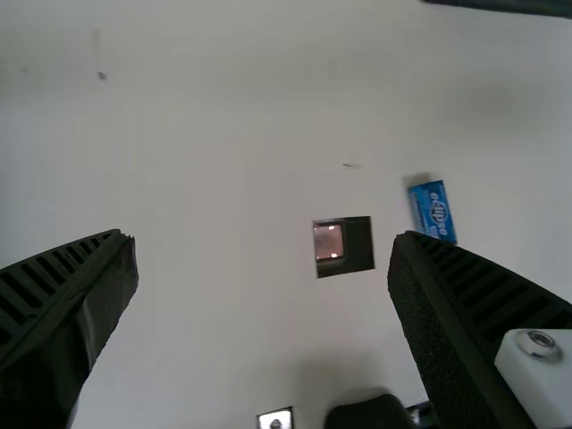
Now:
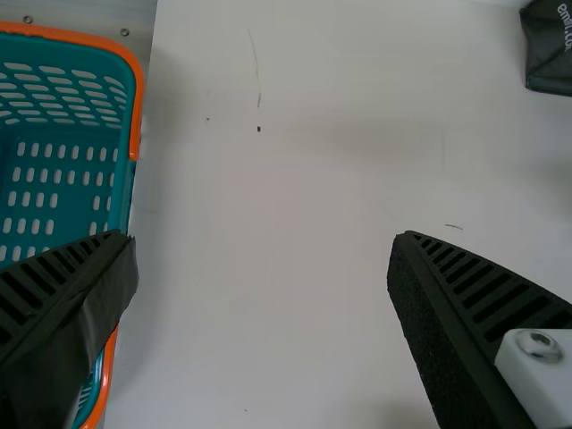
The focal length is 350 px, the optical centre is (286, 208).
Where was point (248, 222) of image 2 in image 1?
[106, 196]
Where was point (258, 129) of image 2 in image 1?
[100, 75]
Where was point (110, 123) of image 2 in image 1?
out of view
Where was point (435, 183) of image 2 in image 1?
[326, 122]
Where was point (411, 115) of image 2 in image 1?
[292, 43]
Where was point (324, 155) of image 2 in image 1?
[192, 102]
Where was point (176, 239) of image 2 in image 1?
[13, 232]
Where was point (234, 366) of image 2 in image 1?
[117, 362]
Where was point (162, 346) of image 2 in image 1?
hidden
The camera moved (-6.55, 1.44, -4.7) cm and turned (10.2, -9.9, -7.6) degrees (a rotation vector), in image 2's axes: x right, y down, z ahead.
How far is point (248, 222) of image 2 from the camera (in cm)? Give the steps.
Match in image 1: (106, 196)
Lens distortion: small
Without the rotation = (106, 196) rotated by (-10.2, 9.9, 7.6) degrees = (175, 239)
Disparity in x = 175 − 248 = -73 px
Pixels from centre = 175 − 286 = -111 px
Depth = (focal length × move right − pixels from centre × move ahead) ÷ disparity = (350 × (-6.55) − (-111) × (-4.7)) ÷ (-73) = (-2292.5 − 521.7) ÷ (-73) = -2814.2 ÷ (-73) = 38.6 cm
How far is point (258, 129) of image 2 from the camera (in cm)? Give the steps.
Match in image 1: (100, 75)
Lens distortion: small
Without the rotation = (100, 75) rotated by (-10.2, 9.9, 7.6) degrees = (192, 132)
Disparity in x = 192 − 258 = -66 px
Pixels from centre = 192 − 286 = -94 px
Depth = (focal length × move right − pixels from centre × move ahead) ÷ disparity = (350 × (-6.55) − (-94) × (-4.7)) ÷ (-66) = (-2292.5 − 441.8) ÷ (-66) = -2734.3 ÷ (-66) = 41.4 cm
